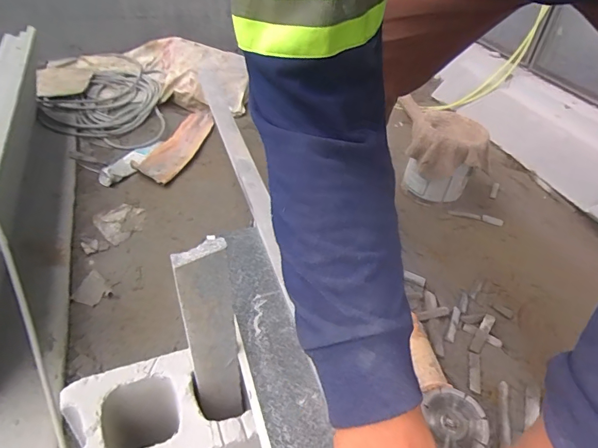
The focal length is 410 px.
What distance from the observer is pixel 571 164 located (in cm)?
121.5

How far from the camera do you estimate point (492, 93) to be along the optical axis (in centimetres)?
147.3

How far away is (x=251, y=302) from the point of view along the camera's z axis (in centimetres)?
61.1

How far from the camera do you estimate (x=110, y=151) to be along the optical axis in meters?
1.278

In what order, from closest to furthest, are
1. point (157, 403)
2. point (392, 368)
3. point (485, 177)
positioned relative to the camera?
point (392, 368) → point (157, 403) → point (485, 177)

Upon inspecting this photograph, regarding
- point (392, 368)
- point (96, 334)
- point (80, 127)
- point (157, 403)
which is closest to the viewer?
point (392, 368)

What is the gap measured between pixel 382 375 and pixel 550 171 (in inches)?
48.96

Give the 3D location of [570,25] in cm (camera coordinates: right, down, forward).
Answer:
(85.7, -62.8, 130.8)

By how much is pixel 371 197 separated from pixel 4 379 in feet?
2.349

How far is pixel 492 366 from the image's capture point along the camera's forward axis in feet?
2.546

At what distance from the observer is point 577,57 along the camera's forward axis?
4.227 feet

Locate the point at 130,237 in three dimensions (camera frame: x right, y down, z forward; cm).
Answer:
(-40.6, 3.3, 99.8)

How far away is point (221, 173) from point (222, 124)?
0.800 ft

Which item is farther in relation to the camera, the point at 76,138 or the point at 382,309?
the point at 76,138

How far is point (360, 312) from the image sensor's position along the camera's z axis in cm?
26.2

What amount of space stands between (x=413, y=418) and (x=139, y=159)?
1159mm

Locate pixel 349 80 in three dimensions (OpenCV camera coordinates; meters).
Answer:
(0.033, -0.094, 0.270)

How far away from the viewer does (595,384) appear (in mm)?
238

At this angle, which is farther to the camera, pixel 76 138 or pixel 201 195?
pixel 76 138

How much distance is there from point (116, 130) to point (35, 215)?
406mm

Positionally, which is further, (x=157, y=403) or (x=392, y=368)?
(x=157, y=403)

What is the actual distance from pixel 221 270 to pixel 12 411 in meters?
0.482

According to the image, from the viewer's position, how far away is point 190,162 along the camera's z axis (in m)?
1.249
